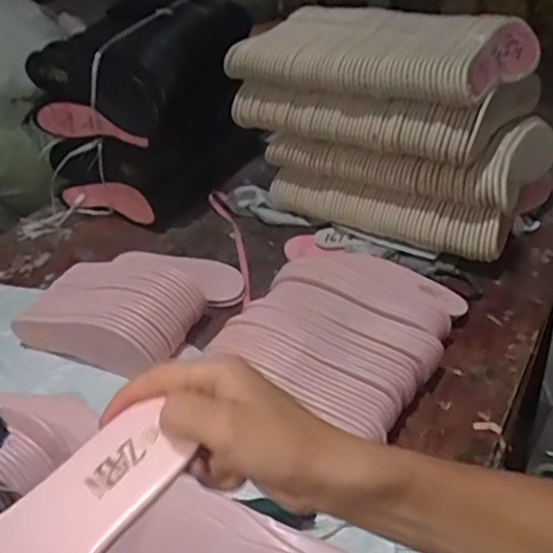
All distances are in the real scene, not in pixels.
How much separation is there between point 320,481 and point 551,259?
74.7 cm

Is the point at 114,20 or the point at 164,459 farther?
the point at 114,20

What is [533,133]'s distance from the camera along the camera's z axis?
3.300ft

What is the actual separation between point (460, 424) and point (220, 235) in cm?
52.1

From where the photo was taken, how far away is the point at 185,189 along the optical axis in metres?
1.09

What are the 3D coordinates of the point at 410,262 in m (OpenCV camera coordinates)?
(0.200, -0.021, 0.928)

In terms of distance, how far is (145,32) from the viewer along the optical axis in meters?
0.98

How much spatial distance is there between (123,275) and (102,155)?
0.913ft

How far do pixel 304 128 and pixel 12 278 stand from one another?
1.722 ft

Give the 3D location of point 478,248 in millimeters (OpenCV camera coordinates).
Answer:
(289, -40, 887)

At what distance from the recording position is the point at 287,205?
3.469ft

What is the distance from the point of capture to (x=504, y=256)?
937 mm

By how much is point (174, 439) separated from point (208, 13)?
3.120ft

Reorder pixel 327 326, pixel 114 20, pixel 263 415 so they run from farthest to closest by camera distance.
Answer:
1. pixel 114 20
2. pixel 327 326
3. pixel 263 415

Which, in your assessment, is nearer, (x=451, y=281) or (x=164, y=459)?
(x=164, y=459)

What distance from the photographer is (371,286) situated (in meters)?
0.79

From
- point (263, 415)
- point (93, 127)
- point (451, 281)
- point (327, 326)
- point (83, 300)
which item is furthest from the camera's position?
point (93, 127)

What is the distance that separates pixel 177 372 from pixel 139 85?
2.260ft

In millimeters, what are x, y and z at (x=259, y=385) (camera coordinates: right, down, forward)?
(-9, 62, 354)

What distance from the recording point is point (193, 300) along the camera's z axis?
85.6cm

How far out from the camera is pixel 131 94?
3.114 feet

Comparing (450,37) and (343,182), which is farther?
(343,182)

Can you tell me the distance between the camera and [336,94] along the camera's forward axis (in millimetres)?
876
